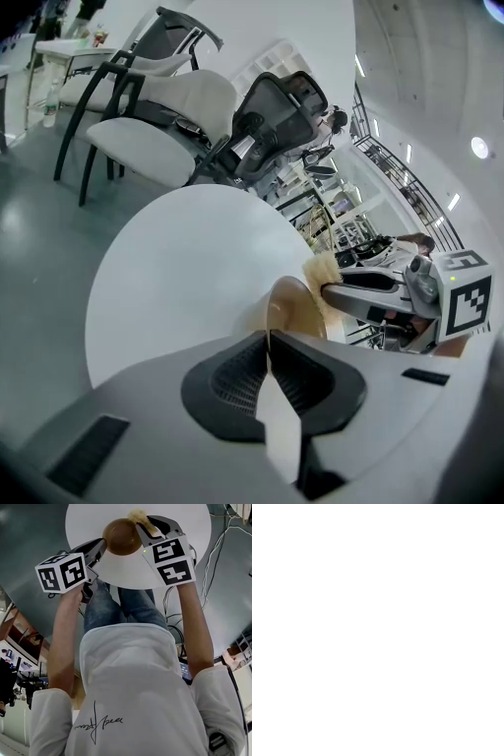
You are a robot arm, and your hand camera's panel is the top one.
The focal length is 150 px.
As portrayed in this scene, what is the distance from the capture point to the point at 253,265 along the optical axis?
21.0cm

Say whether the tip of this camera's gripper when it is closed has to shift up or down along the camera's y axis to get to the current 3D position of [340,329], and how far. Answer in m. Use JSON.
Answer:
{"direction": "down", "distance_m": 0.157}

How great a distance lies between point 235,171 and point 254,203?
2.859 ft

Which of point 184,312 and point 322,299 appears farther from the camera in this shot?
point 322,299

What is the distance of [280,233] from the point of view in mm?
320

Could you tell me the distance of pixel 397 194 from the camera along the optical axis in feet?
9.36

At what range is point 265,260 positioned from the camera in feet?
0.77

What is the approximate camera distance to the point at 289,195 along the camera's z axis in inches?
133.71

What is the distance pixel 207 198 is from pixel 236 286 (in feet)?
0.41

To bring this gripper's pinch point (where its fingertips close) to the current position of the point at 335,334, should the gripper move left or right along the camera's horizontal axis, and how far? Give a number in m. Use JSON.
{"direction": "right", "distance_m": 0.186}

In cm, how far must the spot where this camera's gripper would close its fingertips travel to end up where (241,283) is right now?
7.7

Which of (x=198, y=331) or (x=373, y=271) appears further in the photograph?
(x=373, y=271)

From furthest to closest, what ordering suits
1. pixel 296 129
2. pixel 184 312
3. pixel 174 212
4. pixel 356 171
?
1. pixel 356 171
2. pixel 296 129
3. pixel 174 212
4. pixel 184 312

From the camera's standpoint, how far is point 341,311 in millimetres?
157

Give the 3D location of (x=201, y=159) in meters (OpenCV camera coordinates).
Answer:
(-0.519, -0.933, 1.334)

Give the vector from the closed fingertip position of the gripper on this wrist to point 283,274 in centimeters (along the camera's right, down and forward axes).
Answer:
(3.8, -1.4, 14.8)

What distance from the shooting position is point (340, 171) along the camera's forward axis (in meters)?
4.11

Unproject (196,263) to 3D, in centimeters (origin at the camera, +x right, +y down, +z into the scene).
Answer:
(-5.6, 1.1, 14.5)

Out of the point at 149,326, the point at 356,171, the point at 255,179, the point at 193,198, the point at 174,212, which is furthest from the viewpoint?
the point at 356,171

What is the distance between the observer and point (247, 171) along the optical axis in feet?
3.40

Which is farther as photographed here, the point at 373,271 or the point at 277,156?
the point at 277,156

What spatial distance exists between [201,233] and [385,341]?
26.3cm

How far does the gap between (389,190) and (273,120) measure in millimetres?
4399

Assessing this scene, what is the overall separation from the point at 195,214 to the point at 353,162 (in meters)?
5.66

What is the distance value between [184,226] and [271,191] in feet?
9.52

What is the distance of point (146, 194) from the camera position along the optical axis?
850 mm

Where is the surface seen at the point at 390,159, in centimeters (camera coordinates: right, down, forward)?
(426.7, -297.8, 310.9)
